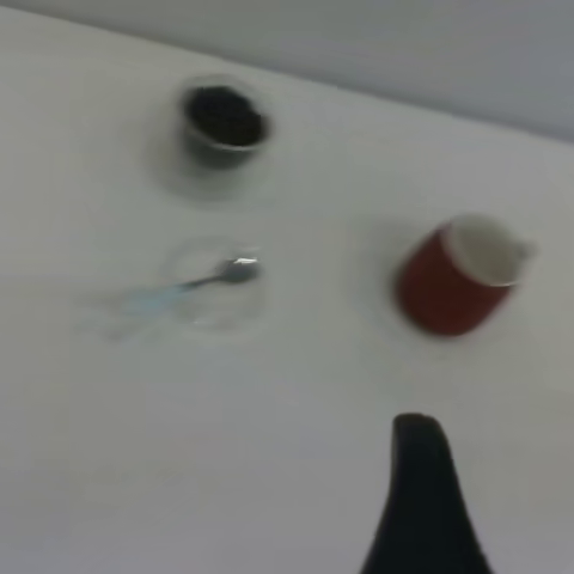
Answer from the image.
Judging by the image, how wide do you think the red cup is? Tell me briefly. Answer: Maybe 0.080 m.
how far is it the spoon at (239, 269) to the red cup at (464, 269)
Tell me briefly. Answer: Just about 0.183 m.
I'm curious how long the red cup is. Answer in a sentence. Answer: I'd say 0.114 m.
I want to know how far the spoon is from the camera. Tell me briefly. Answer: Looks like 0.607 m.
